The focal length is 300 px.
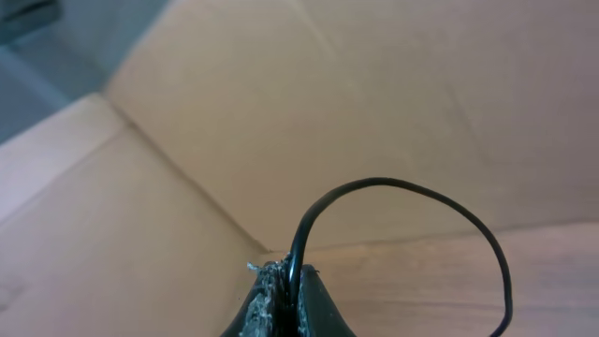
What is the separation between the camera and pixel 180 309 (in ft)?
3.13

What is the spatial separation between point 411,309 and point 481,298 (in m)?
0.14

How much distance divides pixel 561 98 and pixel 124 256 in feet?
3.46

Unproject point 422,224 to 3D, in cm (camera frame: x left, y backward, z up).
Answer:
(-29.4, -70.9, -13.4)

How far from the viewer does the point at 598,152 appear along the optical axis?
1.488 ft

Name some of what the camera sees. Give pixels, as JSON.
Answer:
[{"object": "lifted cable", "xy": [403, 183]}]

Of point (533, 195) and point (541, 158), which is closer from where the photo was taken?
point (541, 158)

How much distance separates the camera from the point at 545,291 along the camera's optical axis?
19.85 inches

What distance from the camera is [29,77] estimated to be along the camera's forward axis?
7.100ft

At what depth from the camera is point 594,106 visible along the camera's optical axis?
0.41 meters

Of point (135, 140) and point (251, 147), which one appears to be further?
point (135, 140)

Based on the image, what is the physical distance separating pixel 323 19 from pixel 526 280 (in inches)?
22.43

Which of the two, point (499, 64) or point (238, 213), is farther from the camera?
point (238, 213)

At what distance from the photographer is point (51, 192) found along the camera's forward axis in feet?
2.64

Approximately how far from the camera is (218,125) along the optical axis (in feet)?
2.52

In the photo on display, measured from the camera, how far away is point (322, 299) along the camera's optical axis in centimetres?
6.8

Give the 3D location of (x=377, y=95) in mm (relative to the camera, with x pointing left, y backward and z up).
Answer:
(-141, -531, 126)

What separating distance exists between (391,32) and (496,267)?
1.581 feet
